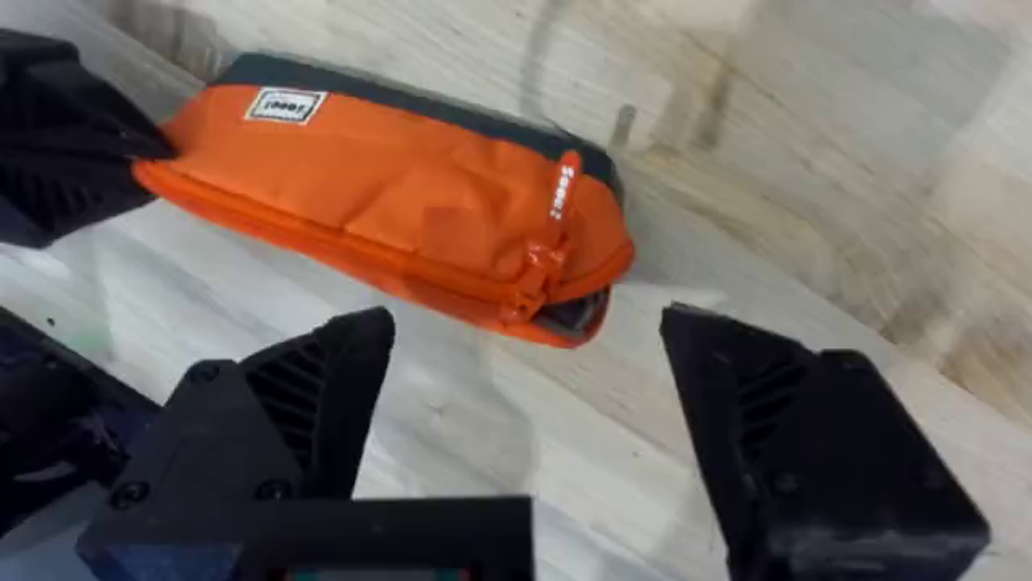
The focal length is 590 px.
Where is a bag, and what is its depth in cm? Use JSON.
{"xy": [445, 200], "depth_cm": 24.5}
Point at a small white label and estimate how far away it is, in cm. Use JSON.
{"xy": [287, 105], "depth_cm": 27.4}
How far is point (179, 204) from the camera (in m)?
0.247
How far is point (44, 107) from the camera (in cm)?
24.4
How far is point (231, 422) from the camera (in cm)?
12.6
